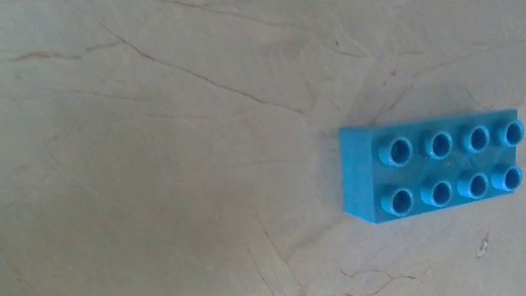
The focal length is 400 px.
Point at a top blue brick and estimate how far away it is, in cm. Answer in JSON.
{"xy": [405, 170], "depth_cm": 12.9}
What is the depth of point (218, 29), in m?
0.12
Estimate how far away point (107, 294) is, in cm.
12.3
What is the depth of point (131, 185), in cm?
11.9
